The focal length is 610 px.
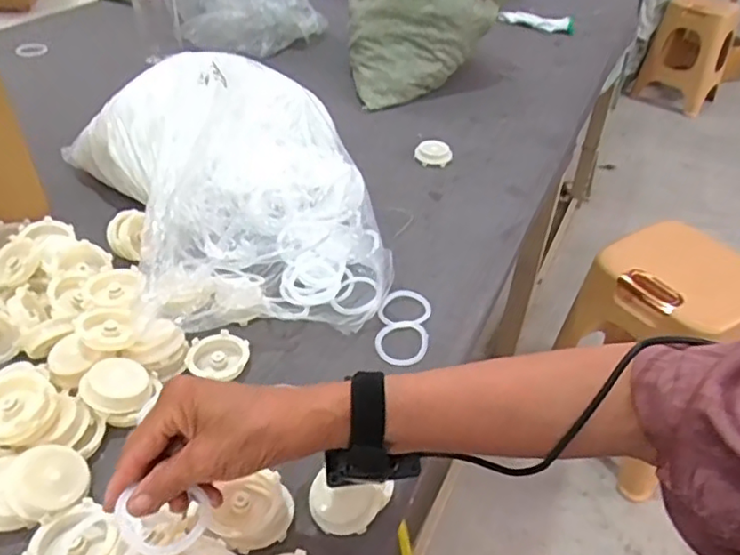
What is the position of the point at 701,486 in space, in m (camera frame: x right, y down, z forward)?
(0.184, 0.116, 0.325)

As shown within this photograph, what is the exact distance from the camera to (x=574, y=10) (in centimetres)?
203.9

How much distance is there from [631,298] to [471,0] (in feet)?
2.152

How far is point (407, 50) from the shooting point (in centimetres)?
113.4

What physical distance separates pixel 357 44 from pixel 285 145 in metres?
0.448

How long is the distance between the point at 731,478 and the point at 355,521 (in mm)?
269

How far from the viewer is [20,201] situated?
2.479 ft

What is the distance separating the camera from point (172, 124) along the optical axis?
774 millimetres

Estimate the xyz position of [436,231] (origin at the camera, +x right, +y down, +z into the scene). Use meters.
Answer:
(0.092, -0.063, 0.833)

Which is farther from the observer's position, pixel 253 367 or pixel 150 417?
pixel 253 367

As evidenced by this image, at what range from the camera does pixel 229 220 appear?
79.8cm

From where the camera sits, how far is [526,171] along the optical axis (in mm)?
1017

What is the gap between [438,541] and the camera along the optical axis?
116.5 cm

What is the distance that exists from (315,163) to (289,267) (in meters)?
0.171

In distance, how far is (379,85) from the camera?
3.743ft

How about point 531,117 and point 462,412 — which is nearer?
point 462,412

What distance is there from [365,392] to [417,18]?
3.017 ft

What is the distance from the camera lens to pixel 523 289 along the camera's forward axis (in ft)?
4.833

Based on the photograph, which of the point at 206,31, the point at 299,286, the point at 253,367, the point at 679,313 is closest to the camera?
the point at 253,367

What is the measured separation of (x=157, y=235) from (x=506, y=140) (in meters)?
0.658

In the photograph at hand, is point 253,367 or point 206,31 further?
point 206,31

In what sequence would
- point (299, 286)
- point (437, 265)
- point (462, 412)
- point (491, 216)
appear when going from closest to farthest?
point (462, 412) < point (299, 286) < point (437, 265) < point (491, 216)

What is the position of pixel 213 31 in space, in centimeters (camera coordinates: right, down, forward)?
(-31.9, -50.3, 126.4)
